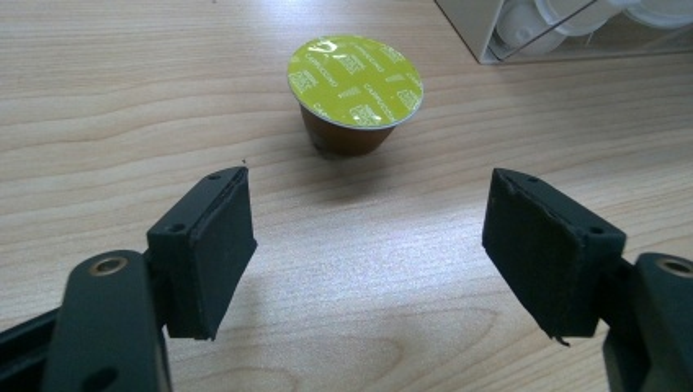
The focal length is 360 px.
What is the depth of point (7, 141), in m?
0.14
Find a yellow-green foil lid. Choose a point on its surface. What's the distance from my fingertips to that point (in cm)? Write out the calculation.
Where the fingertips would meet: at (362, 180), depth ≈ 10.8 cm
Yellow-green foil lid: at (355, 92), depth ≈ 13.3 cm
Forward = object depth − fingertip depth = 13.3 − 10.8 = 2.5 cm
Right of the fingertips ≈ -0.1 cm
Down from the fingertips ≈ -3.4 cm
Distance = √(forward² + right² + down²) = √(2.5² + (-0.1)² + (-3.4)²) = 4.2 cm
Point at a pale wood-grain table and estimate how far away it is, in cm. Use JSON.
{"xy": [123, 98], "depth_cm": 16.1}
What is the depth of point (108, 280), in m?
0.07
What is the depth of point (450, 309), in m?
0.13
